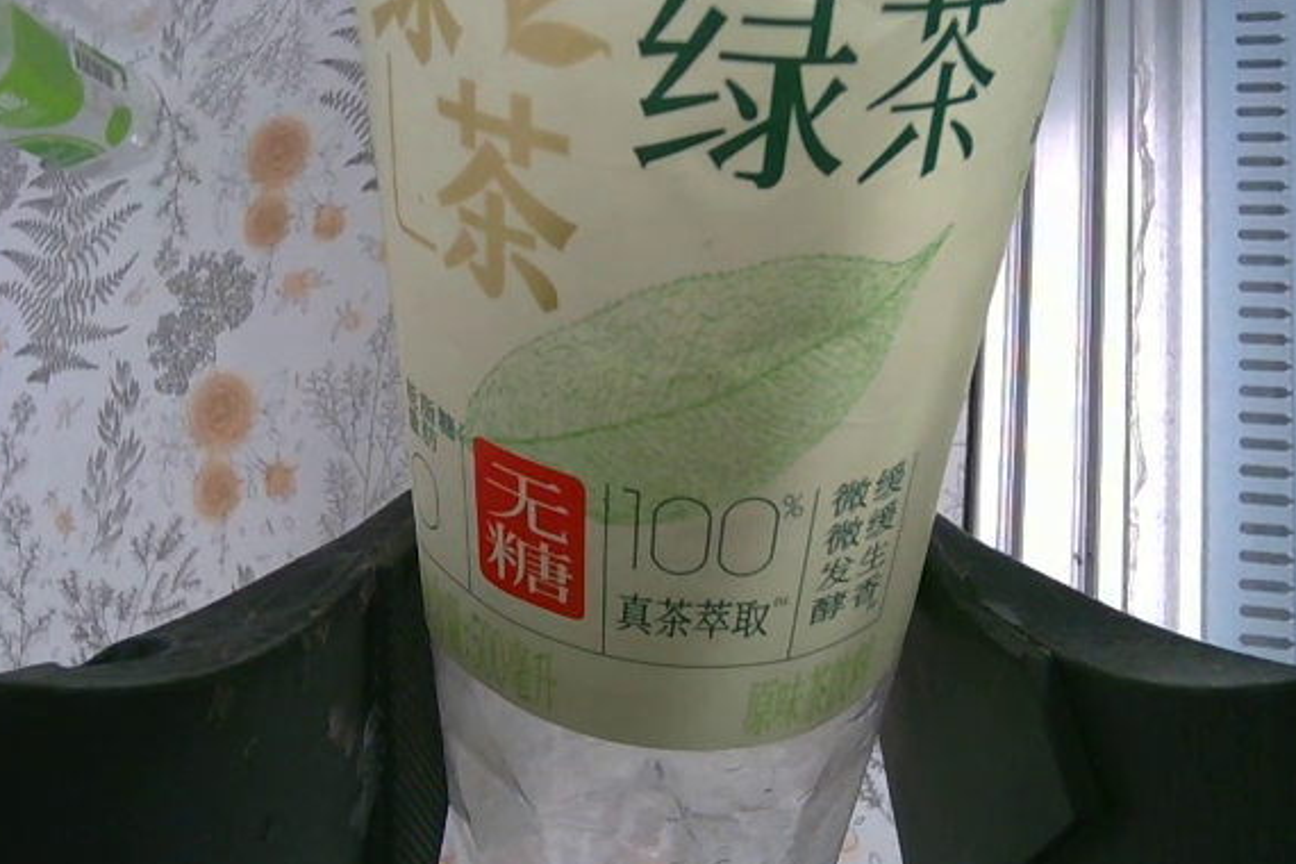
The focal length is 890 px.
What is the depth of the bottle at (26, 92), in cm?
46.0
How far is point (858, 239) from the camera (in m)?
0.063
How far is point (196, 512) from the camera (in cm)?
46.7
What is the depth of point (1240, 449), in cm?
36.1
